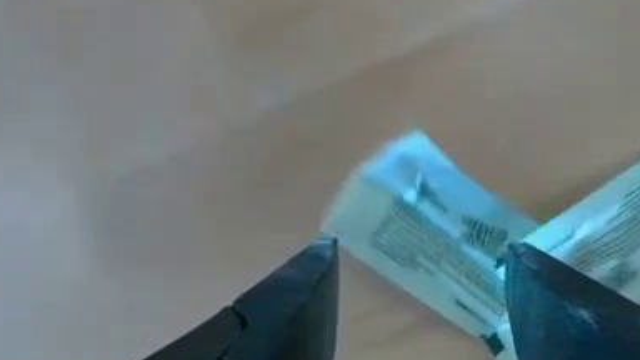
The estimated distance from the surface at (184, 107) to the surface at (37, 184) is 36mm.
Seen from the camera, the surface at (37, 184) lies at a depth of 123mm.
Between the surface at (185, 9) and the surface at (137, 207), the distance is 45mm.
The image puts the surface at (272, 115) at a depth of 123mm.
